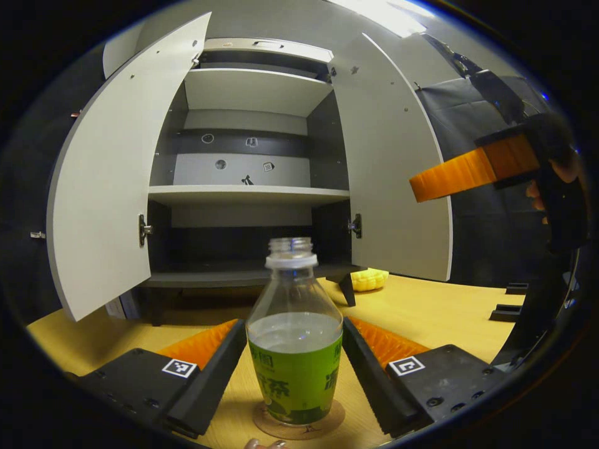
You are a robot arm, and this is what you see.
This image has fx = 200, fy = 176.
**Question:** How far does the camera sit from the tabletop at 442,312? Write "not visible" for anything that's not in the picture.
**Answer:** 14.4 inches

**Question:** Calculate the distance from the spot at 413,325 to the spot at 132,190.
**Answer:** 24.6 inches

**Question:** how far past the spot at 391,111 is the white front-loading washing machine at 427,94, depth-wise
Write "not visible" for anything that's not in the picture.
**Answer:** not visible

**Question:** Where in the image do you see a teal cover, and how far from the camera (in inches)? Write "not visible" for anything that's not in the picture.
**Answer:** not visible

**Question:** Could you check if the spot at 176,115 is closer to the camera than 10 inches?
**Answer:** no

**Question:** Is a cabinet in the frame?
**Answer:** yes

